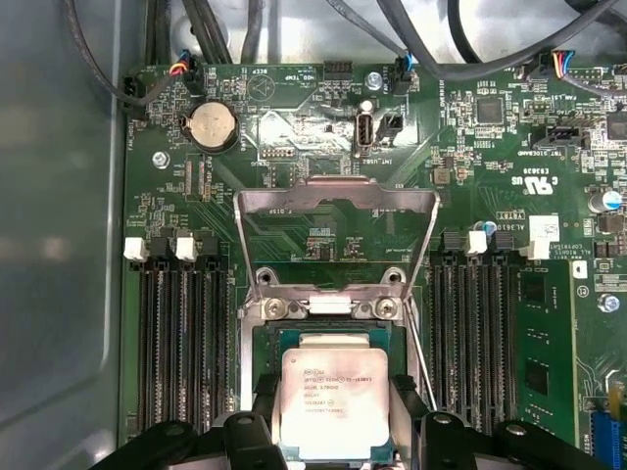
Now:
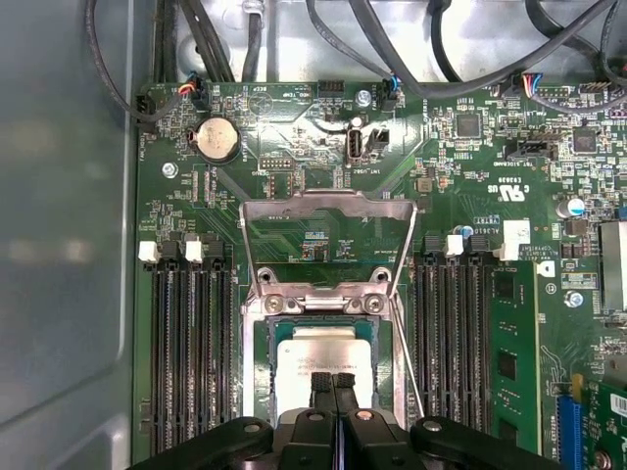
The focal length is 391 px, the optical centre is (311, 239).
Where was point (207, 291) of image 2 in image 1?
[200, 293]
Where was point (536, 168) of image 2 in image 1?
[565, 158]
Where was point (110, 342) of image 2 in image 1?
[92, 349]
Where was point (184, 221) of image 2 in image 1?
[176, 216]
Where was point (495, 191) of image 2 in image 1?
[519, 183]
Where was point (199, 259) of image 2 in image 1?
[191, 258]
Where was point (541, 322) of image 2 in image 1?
[575, 329]
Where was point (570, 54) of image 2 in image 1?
[602, 32]
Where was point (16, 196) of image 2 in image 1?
out of view
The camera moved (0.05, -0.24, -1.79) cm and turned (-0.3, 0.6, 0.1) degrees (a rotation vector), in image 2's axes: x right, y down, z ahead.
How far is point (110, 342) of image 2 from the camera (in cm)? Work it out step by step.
Same point in image 1: (92, 349)
Lens distortion: small
Without the rotation = (92, 349) rotated by (0.3, -0.6, -0.1) degrees = (87, 348)
Disparity in x = 87 - 110 = -23 px
Pixels from centre = 87 - 311 = -224 px
Depth = (focal length × move right - pixels from centre × move ahead) / disparity = (391 × 0.05 - (-224) × (-1.79)) / (-23) = (19.55 - 400.96) / (-23) = -381.41 / (-23) = 16.6 cm
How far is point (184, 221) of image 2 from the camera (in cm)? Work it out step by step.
Same point in image 1: (176, 216)
Lens distortion: small
Without the rotation = (176, 216) rotated by (0.3, -0.6, -0.1) degrees = (171, 214)
Disparity in x = 171 - 184 = -13 px
Pixels from centre = 171 - 311 = -140 px
Depth = (focal length × move right - pixels from centre × move ahead) / disparity = (391 × 0.05 - (-140) × (-1.79)) / (-13) = (19.55 - 250.6) / (-13) = -231.05 / (-13) = 17.8 cm
